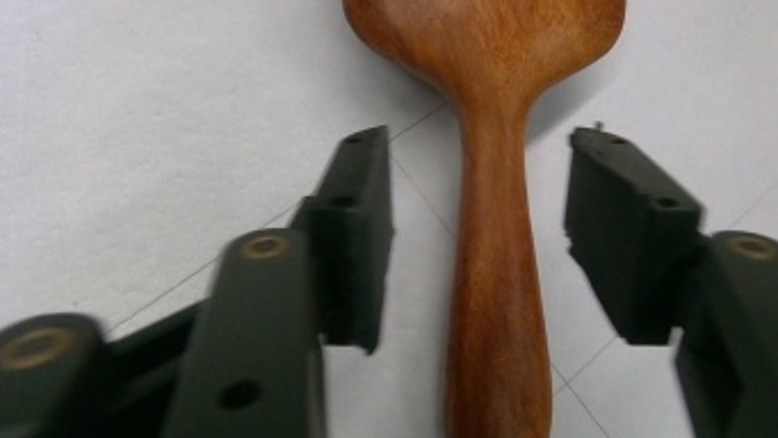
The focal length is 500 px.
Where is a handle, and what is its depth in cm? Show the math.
Pixel: (498, 359)
Edge pixels: (455, 294), (539, 294)
Apparent size = 539 - 455 = 84 px
Physical size ≈ 2.1 cm
Distance = focal length × physical size / apparent size = 500 × 2.1 / 84 = 12.5 cm
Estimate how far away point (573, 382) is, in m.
0.15
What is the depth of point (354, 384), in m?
0.14
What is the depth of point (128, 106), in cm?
14.3
